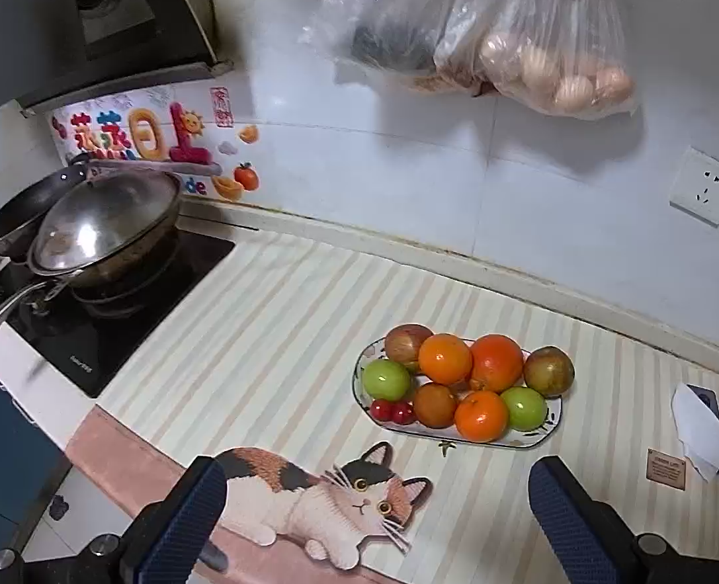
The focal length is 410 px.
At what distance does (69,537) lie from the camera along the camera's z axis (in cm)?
96.7

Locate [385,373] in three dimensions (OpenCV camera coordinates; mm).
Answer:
(31, 96, 473)

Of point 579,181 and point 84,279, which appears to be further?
point 84,279

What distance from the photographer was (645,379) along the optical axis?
50.9 centimetres

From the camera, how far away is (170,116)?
0.714 metres

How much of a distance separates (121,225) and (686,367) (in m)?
0.963

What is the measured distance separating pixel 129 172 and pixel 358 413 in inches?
23.48

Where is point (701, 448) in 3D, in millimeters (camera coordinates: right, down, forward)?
(488, 204, 390)

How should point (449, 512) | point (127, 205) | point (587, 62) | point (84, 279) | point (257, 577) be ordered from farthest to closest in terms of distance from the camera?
point (127, 205)
point (84, 279)
point (449, 512)
point (257, 577)
point (587, 62)

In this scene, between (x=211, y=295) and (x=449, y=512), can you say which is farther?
(x=211, y=295)

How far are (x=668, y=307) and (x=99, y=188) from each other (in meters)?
0.965

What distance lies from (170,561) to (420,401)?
40.1 centimetres

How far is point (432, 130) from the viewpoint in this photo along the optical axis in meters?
0.538

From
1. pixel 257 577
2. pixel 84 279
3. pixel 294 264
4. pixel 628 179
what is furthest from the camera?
pixel 294 264

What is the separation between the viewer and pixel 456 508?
0.399 metres

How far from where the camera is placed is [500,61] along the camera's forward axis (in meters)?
0.355

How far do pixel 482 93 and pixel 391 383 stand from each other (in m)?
0.362

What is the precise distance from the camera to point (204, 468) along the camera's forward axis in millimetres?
99

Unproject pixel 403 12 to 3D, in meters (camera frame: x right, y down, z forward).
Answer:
(0.041, -0.293, 0.346)

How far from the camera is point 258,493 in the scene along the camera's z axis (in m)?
0.420

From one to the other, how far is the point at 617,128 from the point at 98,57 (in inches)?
33.71

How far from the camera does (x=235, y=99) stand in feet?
2.084

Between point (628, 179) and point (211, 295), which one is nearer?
point (628, 179)
